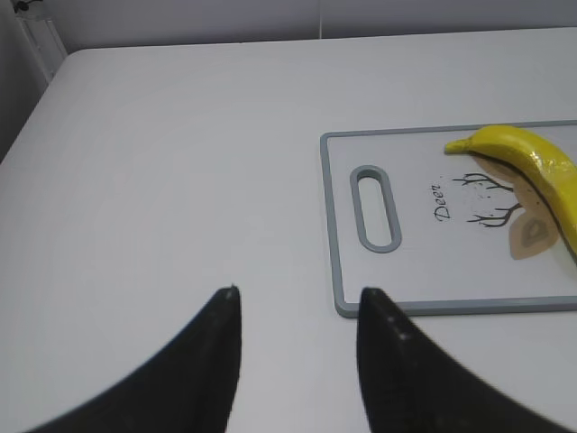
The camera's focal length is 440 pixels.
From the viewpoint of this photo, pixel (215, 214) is 46.0 centimetres away.
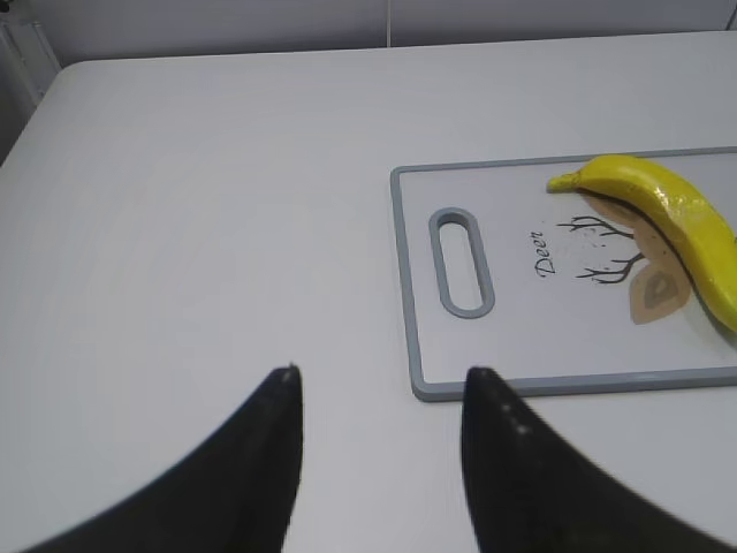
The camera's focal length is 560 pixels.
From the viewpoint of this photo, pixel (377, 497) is 33.6 centimetres away.
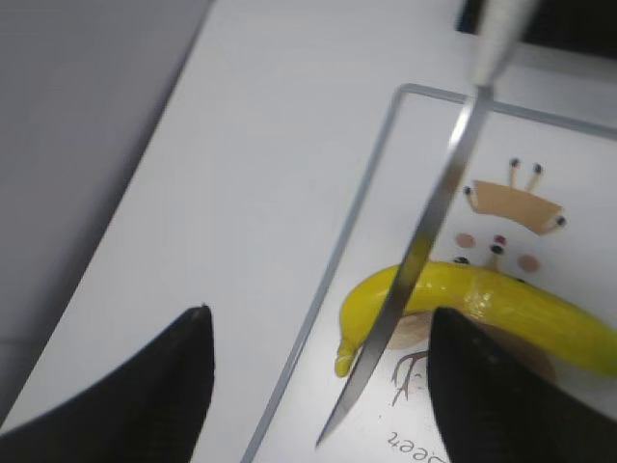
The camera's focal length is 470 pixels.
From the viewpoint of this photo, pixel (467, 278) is 31.1 centimetres away.
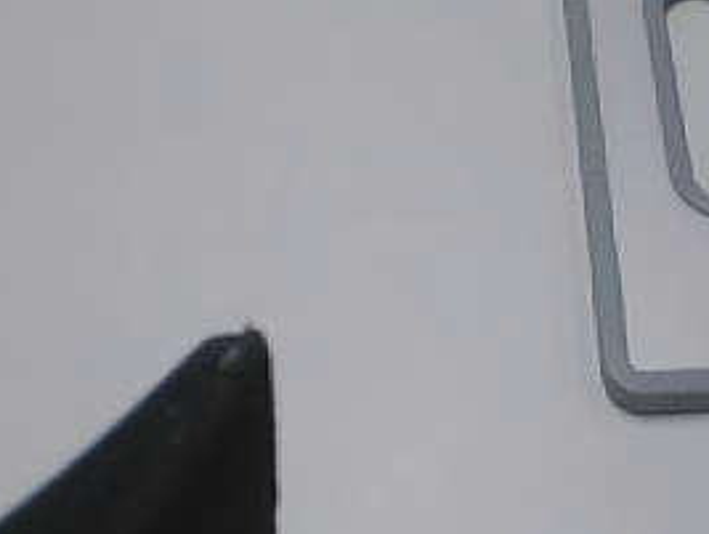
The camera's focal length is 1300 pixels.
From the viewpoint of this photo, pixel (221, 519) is 10.6 centimetres away.
